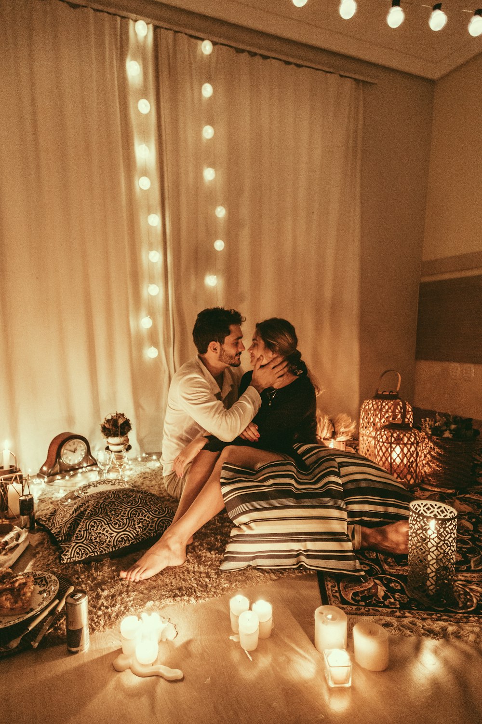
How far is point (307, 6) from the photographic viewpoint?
8.59 ft

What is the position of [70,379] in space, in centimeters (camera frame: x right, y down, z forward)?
(-103, 10, 258)

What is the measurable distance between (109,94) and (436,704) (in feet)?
10.1

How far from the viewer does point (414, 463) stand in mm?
2336

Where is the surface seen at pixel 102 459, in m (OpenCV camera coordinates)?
(-0.85, 0.60, 2.65)

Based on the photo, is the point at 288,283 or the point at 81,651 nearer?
the point at 81,651

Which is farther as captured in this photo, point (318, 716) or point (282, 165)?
point (282, 165)

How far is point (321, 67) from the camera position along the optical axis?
3051 millimetres

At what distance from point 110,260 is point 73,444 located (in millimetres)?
1119

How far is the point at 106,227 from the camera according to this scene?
2604 millimetres

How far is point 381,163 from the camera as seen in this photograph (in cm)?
340

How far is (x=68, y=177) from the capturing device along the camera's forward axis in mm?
2482

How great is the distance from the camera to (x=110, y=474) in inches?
97.0

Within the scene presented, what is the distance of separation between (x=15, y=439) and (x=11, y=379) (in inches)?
13.7

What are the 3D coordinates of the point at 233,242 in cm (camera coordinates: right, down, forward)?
(-5, -83, 295)

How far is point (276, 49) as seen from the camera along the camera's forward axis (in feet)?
9.66

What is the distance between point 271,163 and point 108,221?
3.99 ft

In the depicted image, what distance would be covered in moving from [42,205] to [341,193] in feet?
6.81

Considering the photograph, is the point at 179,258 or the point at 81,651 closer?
the point at 81,651

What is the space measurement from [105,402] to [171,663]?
1.79 m

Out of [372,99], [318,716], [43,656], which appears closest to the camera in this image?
[318,716]

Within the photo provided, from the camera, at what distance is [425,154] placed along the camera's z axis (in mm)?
3521

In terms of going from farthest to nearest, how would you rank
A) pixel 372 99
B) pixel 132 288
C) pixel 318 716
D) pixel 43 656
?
1. pixel 372 99
2. pixel 132 288
3. pixel 43 656
4. pixel 318 716
